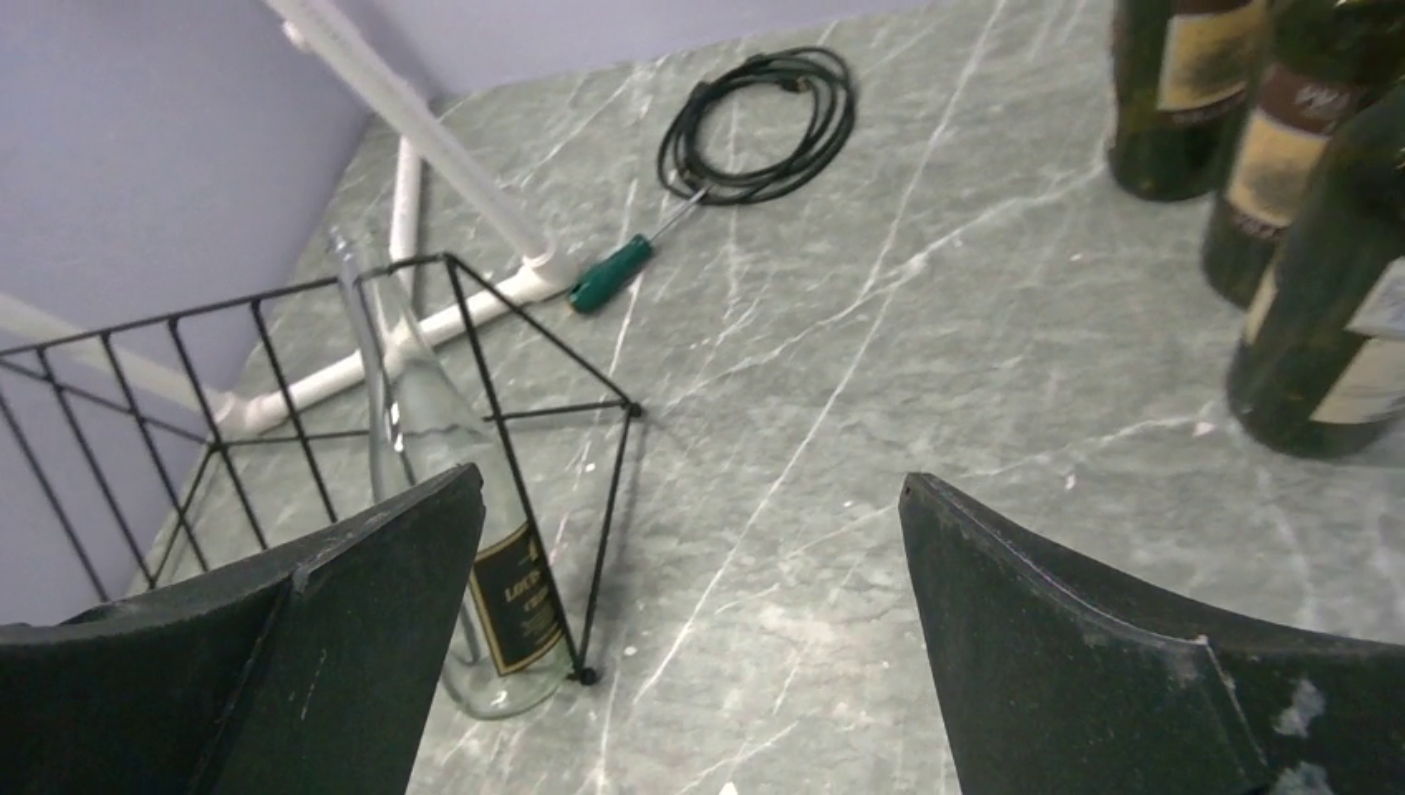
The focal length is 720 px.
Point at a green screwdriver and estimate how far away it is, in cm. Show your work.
Location: (612, 272)
Opposite edges: (573, 308), (694, 193)
Apparent size = √((694 - 573)² + (308 - 193)²) = 167 px
Physical size ≈ 14.8 cm
Distance = focal length × physical size / apparent size = 720 × 14.8 / 167 = 63.8 cm
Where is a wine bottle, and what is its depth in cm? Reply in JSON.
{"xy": [1314, 388], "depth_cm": 31.0}
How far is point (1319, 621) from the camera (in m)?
0.337
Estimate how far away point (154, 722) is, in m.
0.064
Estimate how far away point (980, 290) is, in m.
0.482
